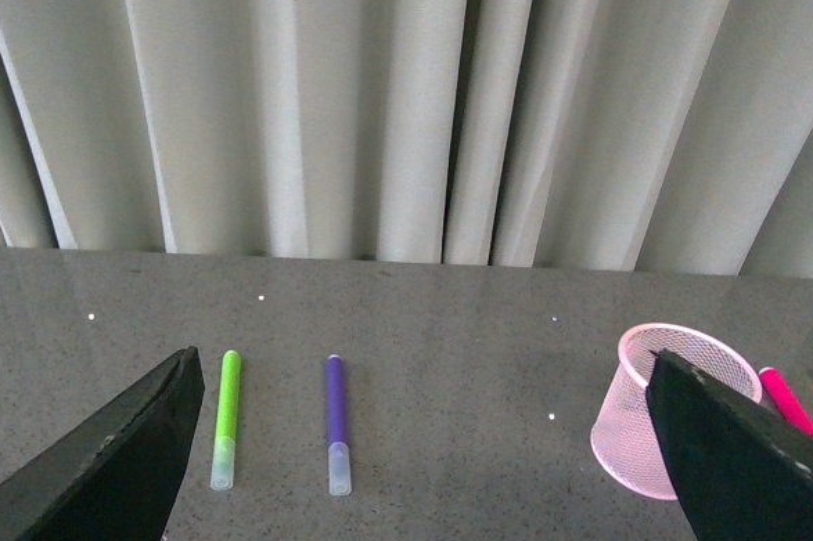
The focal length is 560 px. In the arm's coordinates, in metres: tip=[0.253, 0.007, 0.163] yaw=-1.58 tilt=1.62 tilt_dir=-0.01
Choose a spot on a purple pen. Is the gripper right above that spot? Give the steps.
Purple pen: pixel (337, 419)
Going straight down, the gripper lands: below the image
Offset right in the image ~ -0.026 m
Offset up in the image ~ 0.254 m
Image right, in the arm's axes = (cos(yaw), sin(yaw)) = (cos(-1.58), sin(-1.58)) = (-0.009, -1.000)
Image up, in the arm's axes = (-sin(yaw), cos(yaw)) = (1.000, -0.009)
Move = offset right * image right + offset up * image up = -0.026 * (-0.009, -1.000) + 0.254 * (1.000, -0.009) = (0.254, 0.024) m
Target = tip + move = (0.253, 0.007) + (0.254, 0.024) = (0.507, 0.031) m
Distance to move = sqrt(0.254**2 + 0.024**2) = 0.255 m
Lined up (within 0.02 m)? 0.255 >= 0.02, so no
